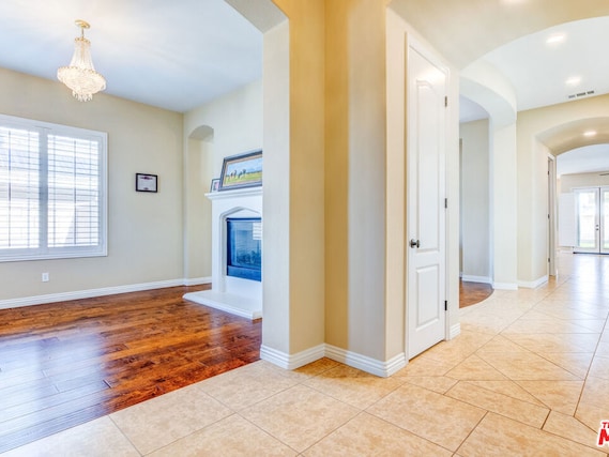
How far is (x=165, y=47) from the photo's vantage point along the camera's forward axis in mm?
3658

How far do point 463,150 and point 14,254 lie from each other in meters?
7.01

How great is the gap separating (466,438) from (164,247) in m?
5.07

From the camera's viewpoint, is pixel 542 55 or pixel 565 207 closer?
pixel 542 55

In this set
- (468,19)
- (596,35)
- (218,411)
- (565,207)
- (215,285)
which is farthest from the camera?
(565,207)

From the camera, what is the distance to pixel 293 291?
2.43 m

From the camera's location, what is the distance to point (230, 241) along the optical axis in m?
4.74

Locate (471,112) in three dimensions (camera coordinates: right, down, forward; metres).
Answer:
(2.76, -1.91, 5.56)

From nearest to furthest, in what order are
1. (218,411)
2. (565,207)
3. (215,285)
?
(218,411), (215,285), (565,207)

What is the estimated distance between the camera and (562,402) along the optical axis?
6.26 ft

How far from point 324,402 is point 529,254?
489 centimetres

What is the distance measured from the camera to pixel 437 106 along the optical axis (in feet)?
9.20

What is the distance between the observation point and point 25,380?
2256mm

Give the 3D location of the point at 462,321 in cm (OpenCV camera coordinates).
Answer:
(165, 97, 350)

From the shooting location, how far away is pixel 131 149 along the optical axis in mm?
5186

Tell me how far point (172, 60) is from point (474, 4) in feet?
10.4

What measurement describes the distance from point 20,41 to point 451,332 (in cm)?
513

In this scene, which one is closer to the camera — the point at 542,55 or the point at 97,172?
the point at 542,55

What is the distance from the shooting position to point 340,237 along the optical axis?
8.32 feet

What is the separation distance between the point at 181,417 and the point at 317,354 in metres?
1.08

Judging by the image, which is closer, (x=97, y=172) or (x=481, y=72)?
(x=481, y=72)

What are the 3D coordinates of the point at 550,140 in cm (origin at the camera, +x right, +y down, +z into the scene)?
(426, -152, 583)

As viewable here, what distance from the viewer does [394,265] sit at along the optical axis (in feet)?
7.69
